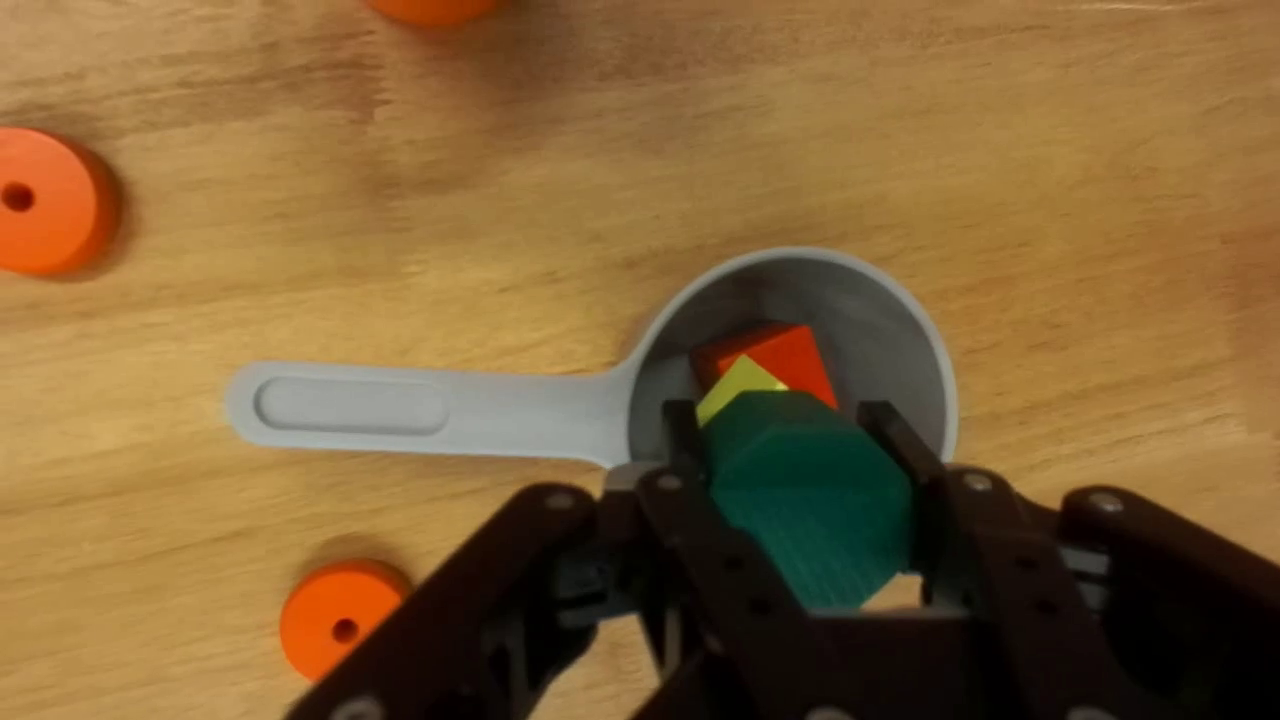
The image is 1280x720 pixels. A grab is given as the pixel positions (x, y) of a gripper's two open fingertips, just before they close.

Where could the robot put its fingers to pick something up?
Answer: [[444, 313], [447, 469]]

